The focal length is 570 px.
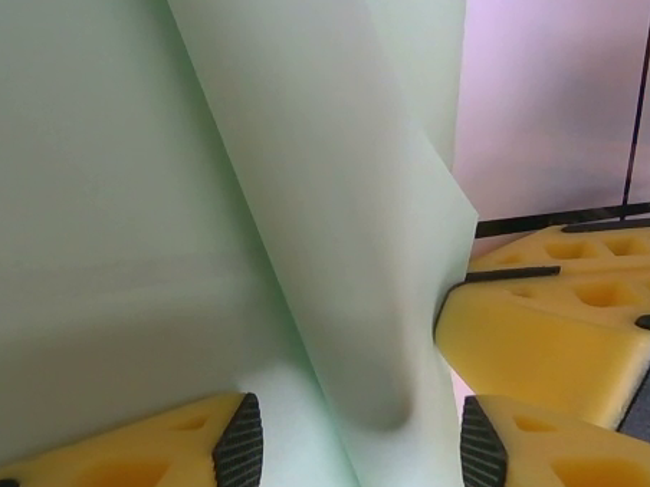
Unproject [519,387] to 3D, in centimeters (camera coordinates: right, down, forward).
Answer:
(3.7, 2.7, 10.6)

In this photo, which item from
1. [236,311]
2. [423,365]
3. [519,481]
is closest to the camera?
[519,481]

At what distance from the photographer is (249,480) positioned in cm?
9.0

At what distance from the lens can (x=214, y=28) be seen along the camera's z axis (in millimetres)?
75

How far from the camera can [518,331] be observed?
105mm

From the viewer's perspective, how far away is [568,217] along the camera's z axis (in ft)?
0.515

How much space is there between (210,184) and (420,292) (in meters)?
0.048

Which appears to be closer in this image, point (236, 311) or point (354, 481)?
point (236, 311)

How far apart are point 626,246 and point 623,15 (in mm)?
73

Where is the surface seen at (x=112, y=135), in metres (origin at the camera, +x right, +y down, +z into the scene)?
(-0.027, -0.014, 0.074)

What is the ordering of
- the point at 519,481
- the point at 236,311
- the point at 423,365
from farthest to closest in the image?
the point at 423,365
the point at 236,311
the point at 519,481

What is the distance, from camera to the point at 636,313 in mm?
98

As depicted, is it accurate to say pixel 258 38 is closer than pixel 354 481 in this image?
Yes

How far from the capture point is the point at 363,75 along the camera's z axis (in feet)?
0.295

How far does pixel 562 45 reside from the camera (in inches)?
5.40

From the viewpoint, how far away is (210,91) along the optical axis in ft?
0.265

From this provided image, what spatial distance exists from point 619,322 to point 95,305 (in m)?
0.083

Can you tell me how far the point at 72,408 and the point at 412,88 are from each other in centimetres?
7.6

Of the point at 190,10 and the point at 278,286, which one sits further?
the point at 278,286

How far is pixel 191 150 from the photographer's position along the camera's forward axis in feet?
0.267

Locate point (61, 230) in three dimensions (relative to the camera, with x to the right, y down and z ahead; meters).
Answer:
(-0.033, -0.002, 0.073)

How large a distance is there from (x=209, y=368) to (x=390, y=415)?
3.9 cm

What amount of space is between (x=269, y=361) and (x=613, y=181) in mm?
128
